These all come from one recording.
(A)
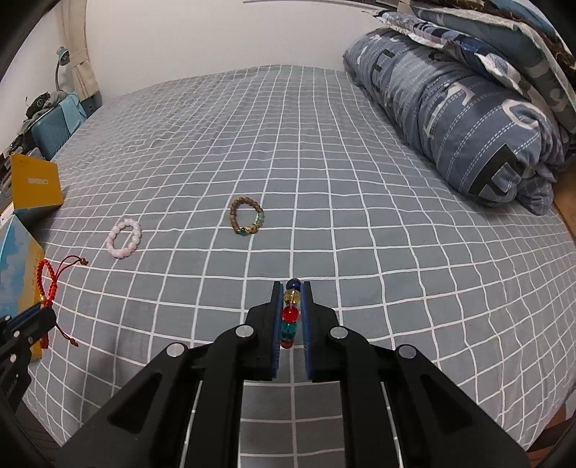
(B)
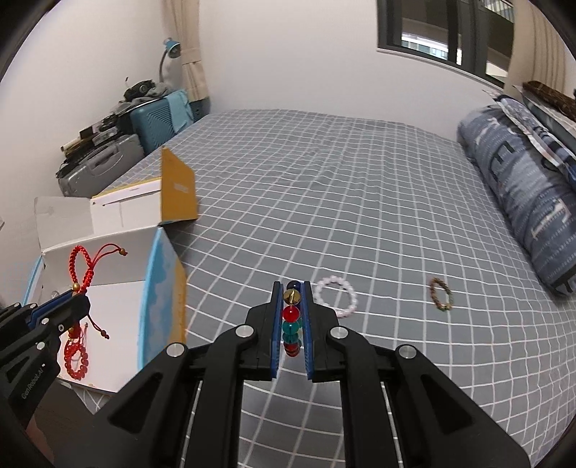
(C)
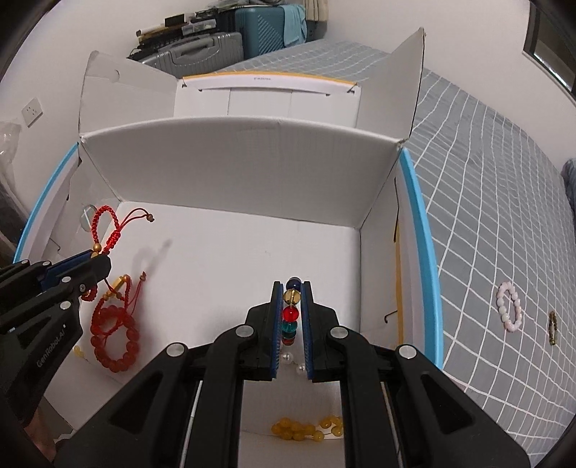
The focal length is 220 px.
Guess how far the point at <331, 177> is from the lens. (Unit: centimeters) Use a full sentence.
The camera is separated from the point at <331, 177> by 18.0cm.
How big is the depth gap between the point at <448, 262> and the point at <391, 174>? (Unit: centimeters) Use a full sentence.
Measured from the camera, the point at <448, 262> sits behind the point at <391, 174> by 6.8cm.
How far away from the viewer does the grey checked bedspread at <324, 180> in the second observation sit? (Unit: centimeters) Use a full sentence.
From where the picture was taken, the grey checked bedspread at <324, 180> in the second observation is about 62.0cm away.
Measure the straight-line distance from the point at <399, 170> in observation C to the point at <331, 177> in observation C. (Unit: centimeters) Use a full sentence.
The point at <399, 170> in observation C and the point at <331, 177> in observation C sit about 5.9cm from each other.
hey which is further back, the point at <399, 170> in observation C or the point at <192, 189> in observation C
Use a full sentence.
Between the point at <192, 189> in observation C and the point at <399, 170> in observation C, the one that lies farther from the camera is the point at <192, 189> in observation C.
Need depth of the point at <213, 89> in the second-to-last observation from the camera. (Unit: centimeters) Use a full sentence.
The point at <213, 89> in the second-to-last observation appears at a camera distance of 106.3cm.
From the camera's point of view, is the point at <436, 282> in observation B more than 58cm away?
No
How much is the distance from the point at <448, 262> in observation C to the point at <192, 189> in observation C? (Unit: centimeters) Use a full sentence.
Going straight from the point at <448, 262> in observation C to the point at <192, 189> in observation C covers 31.2cm.
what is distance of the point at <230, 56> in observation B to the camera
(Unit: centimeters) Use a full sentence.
The point at <230, 56> in observation B sits 89.8cm from the camera.
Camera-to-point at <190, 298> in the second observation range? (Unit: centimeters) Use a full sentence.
Looking through the camera, the point at <190, 298> in the second observation is about 32.5cm away.
